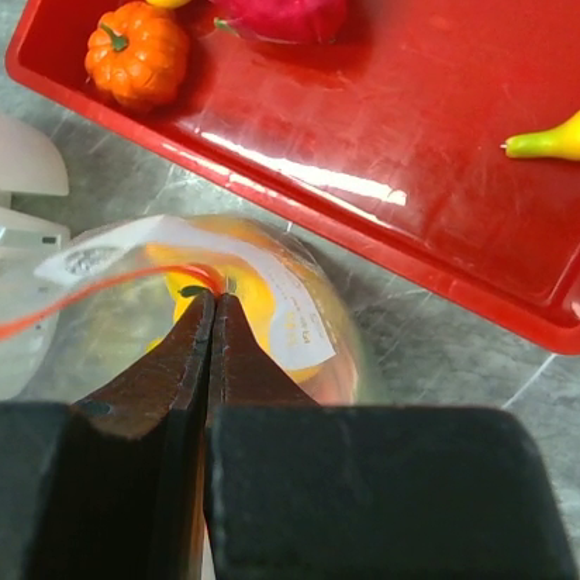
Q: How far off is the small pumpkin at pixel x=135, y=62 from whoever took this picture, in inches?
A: 16.0
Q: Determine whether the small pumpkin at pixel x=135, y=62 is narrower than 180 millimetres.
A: Yes.
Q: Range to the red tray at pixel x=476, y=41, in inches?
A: 14.4
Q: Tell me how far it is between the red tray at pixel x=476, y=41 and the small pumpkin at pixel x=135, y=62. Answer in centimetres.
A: 23.7
